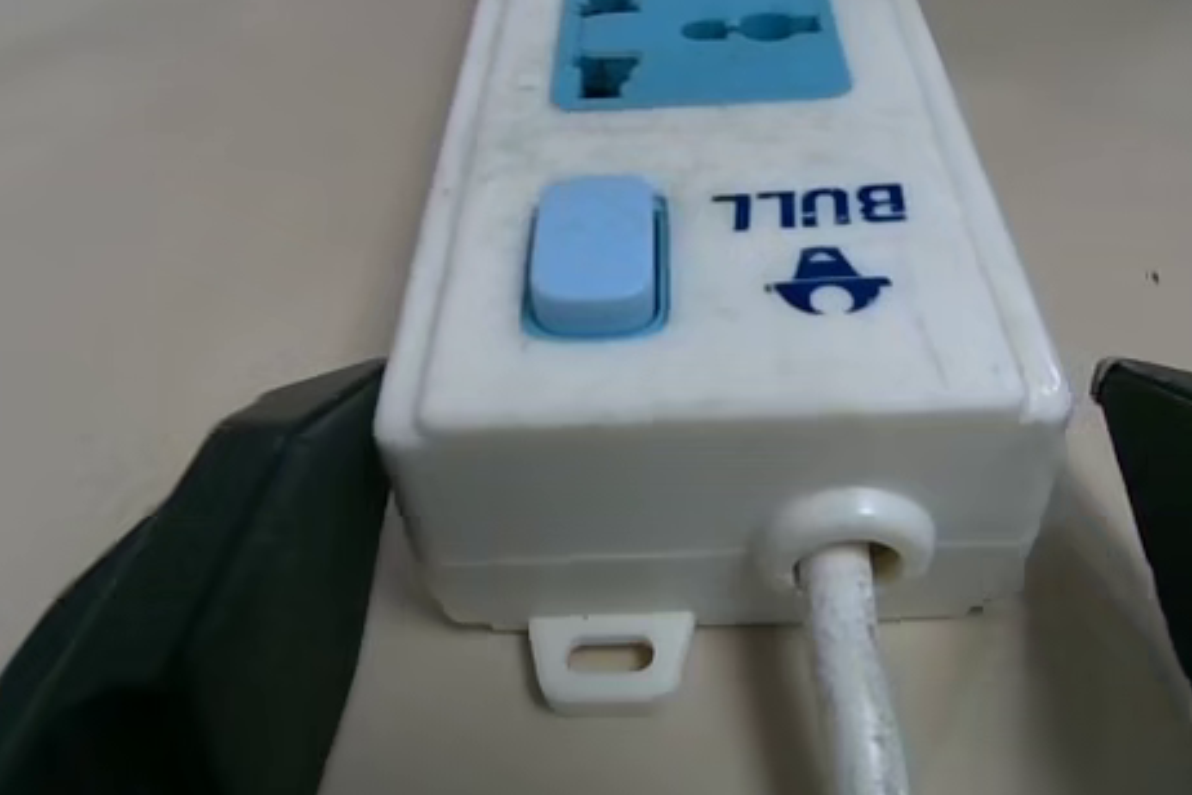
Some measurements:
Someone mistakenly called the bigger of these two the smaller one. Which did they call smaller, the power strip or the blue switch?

the power strip

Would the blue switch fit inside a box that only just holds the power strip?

yes

